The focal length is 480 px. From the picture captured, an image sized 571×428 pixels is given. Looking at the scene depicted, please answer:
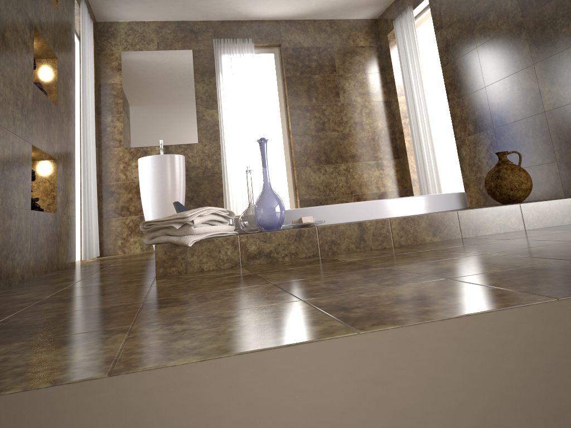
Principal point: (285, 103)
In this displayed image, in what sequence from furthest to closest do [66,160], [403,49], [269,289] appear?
[403,49] > [66,160] > [269,289]

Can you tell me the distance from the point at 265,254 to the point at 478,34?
3.01 metres

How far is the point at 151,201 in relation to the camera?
459 centimetres

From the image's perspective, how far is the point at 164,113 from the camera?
5219 millimetres

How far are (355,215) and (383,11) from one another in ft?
13.5

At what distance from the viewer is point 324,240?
6.70 feet

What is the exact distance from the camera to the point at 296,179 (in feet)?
17.6

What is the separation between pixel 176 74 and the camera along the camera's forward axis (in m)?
5.36

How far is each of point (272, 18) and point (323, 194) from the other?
214 centimetres

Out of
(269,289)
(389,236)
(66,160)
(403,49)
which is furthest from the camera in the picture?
(403,49)

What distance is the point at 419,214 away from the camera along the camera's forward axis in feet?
7.52

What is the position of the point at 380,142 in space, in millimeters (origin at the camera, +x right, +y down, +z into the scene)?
(1113, 468, 5674)

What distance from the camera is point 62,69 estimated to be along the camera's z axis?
350 centimetres

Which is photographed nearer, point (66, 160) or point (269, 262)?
point (269, 262)

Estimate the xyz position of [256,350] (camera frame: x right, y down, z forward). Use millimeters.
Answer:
(-39, 332, 647)

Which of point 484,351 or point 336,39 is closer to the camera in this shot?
point 484,351

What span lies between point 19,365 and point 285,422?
0.49m

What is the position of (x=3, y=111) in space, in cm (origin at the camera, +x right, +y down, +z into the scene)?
(-131, 4, 223)

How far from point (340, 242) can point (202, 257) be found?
0.58 meters

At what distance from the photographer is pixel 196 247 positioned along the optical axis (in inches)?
75.9

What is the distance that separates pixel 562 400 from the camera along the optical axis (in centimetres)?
40

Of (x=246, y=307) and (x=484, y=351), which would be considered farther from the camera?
(x=246, y=307)

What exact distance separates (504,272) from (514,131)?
2.97 m
